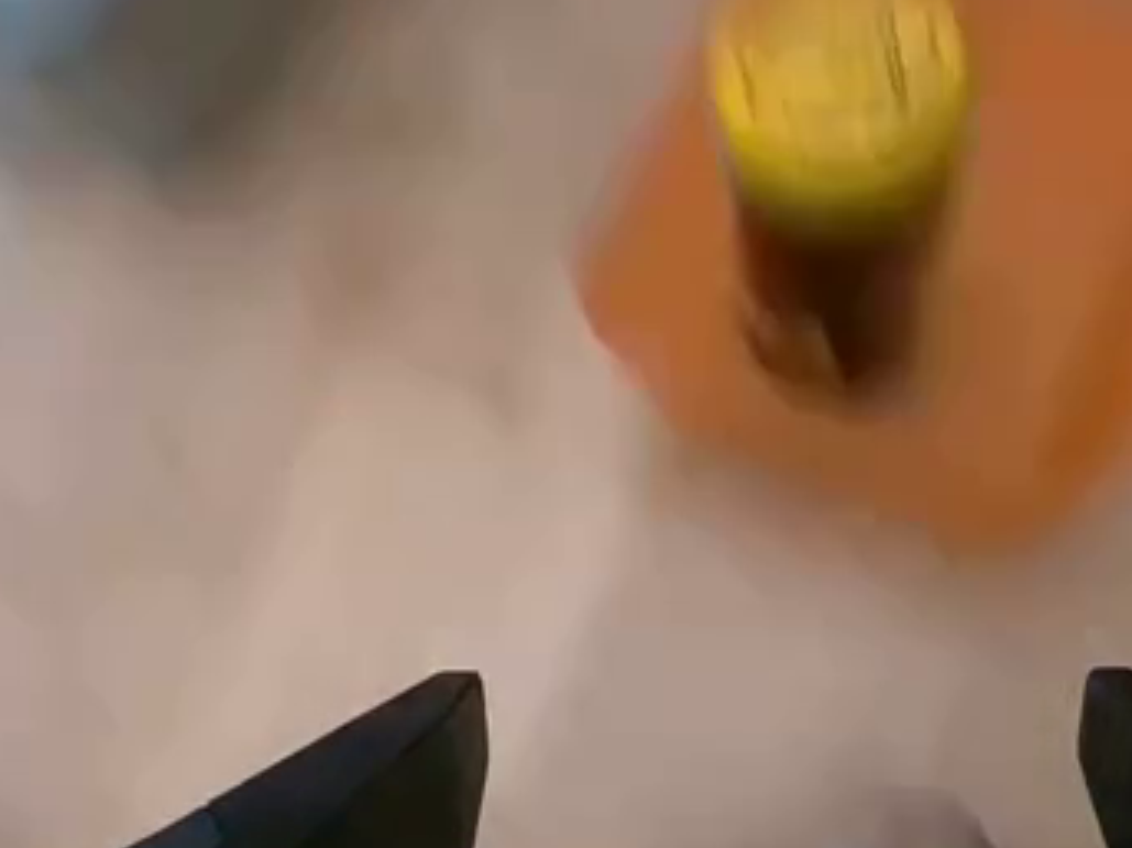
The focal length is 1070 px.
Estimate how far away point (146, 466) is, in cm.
31.2
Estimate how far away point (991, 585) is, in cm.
27.9
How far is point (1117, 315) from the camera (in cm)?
29.3
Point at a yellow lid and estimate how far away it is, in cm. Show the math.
Location: (836, 51)
Opposite edges: (711, 92), (968, 92)
Size in pixels = 968 - 711 = 257 px
Physical size ≈ 4.7 cm
Depth = focal length × physical size / size in pixels = 1070 × 4.7 / 257 = 19.6 cm
